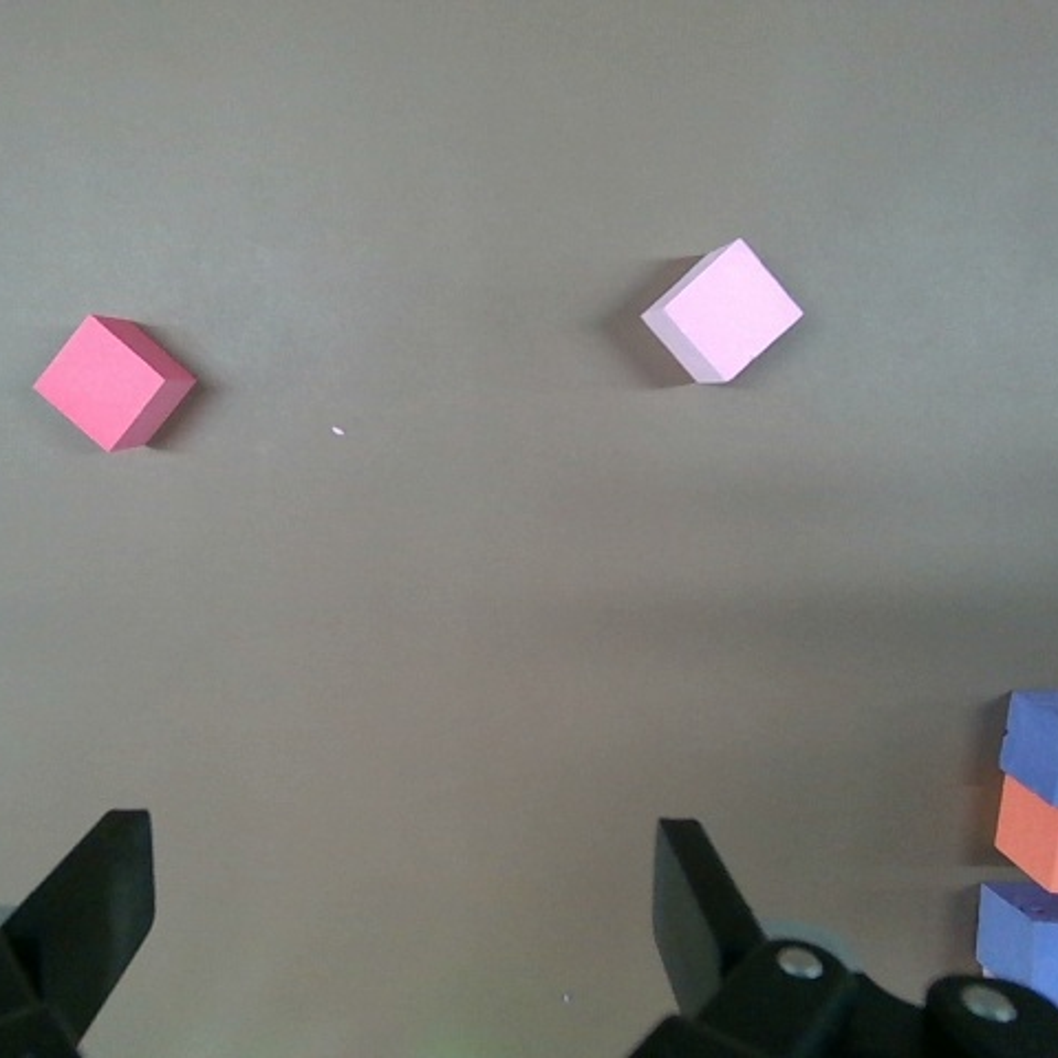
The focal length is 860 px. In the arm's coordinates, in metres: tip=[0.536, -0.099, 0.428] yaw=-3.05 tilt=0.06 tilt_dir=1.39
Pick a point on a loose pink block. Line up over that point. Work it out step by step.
Loose pink block: pixel (724, 311)
Going straight down, the gripper lands at: (453, 539)
Error right in the picture ≈ 0.164 m
Error up in the picture ≈ 0.142 m
Picture right, in the arm's axes = (cos(yaw), sin(yaw)) = (cos(-3.05), sin(-3.05)) = (-0.996, -0.091)
Picture up, in the arm's axes = (-sin(yaw), cos(yaw)) = (0.091, -0.996)
Move = error right × picture right + error up × picture up = 0.164 × (-0.996, -0.091) + 0.142 × (0.091, -0.996) = (-0.150, -0.156) m
New position = tip + move = (0.536, -0.099) + (-0.150, -0.156) = (0.386, -0.255) m
Distance to move = √((-0.150)² + (-0.156)²) = 0.216 m
Lined up to begin with (within 0.02 m)? 0.216 ≥ 0.02, so no
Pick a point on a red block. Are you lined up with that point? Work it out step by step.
Red block: pixel (113, 382)
Going straight down, the gripper lands at: (453, 539)
Error right in the picture ≈ -0.205 m
Error up in the picture ≈ 0.109 m
Picture right, in the arm's axes = (cos(yaw), sin(yaw)) = (cos(-3.05), sin(-3.05)) = (-0.996, -0.091)
Picture up, in the arm's axes = (-sin(yaw), cos(yaw)) = (0.091, -0.996)
Move = error right × picture right + error up × picture up = -0.205 × (-0.996, -0.091) + 0.109 × (0.091, -0.996) = (0.214, -0.090) m
New position = tip + move = (0.536, -0.099) + (0.214, -0.090) = (0.750, -0.189) m
Distance to move = √(0.214² + (-0.090)²) = 0.232 m
Lined up (within 0.02 m)? 0.232 ≥ 0.02, so no
